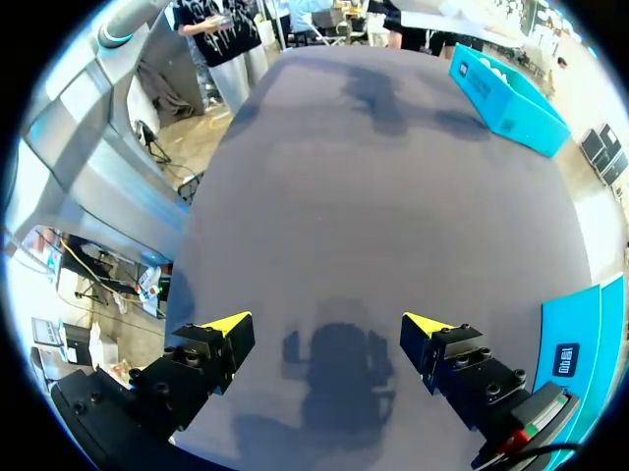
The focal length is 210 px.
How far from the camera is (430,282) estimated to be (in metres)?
0.243

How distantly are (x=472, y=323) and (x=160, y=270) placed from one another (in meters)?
1.108

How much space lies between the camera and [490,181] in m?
0.290

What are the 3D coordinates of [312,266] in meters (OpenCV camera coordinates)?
(-0.021, 0.032, 0.264)

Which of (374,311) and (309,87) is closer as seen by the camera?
(374,311)

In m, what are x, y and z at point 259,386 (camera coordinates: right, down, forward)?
(-0.090, 0.190, 0.211)

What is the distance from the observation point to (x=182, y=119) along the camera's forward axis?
187.7 centimetres

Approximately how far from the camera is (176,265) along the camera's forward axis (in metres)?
0.281

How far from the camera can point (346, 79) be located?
43.3 centimetres

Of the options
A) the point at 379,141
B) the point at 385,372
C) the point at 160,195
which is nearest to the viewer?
the point at 385,372

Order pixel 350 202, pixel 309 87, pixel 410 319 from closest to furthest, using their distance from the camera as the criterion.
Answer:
pixel 410 319
pixel 350 202
pixel 309 87

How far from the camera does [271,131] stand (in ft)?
1.207

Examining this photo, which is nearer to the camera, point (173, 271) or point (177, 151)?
point (173, 271)

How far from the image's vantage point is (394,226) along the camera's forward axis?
274 millimetres

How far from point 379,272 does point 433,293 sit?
0.259 feet

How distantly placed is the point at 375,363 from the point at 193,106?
2.974 m

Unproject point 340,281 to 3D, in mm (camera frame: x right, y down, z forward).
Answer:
(15, 50, 255)

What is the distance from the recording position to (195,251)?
0.287m

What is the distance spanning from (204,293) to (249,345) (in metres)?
0.217

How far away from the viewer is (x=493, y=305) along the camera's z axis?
218 mm

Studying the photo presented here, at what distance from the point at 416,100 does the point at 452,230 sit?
349 mm

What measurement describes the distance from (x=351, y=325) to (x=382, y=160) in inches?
10.17

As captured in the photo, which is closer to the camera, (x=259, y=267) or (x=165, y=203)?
(x=259, y=267)
